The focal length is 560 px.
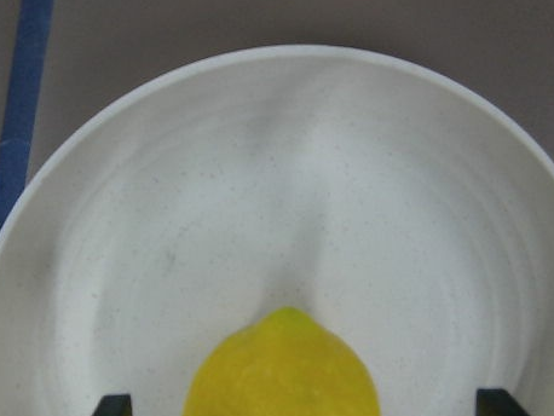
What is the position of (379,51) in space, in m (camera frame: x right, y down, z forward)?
(0.034, -0.052, 0.187)

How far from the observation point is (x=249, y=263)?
192mm

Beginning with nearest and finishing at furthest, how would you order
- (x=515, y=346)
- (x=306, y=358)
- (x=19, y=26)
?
(x=306, y=358) < (x=19, y=26) < (x=515, y=346)

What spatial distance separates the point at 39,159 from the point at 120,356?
73mm

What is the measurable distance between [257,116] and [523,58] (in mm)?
92

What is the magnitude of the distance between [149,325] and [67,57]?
0.09 metres

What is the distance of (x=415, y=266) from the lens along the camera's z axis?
196mm

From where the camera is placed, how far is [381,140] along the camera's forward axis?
184mm

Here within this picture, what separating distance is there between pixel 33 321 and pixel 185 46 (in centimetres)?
10.2

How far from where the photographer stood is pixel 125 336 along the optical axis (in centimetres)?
19.3

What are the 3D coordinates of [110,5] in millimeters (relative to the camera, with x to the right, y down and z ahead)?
(-53, -65, 179)

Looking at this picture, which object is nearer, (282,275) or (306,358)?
(306,358)

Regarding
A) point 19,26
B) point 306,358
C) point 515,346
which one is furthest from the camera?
point 515,346

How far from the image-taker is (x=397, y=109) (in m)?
0.17

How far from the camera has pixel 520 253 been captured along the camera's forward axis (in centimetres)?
19.1

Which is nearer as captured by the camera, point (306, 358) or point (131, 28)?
point (306, 358)

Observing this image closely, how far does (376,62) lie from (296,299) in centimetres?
8.4

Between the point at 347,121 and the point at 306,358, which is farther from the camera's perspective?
the point at 347,121

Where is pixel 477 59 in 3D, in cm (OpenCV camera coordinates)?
(6.7, -4.9, 18.9)

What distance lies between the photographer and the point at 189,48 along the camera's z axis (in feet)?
0.60

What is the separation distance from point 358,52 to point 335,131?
0.03 m

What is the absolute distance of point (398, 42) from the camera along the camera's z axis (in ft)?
0.61

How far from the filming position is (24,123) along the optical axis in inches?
7.24
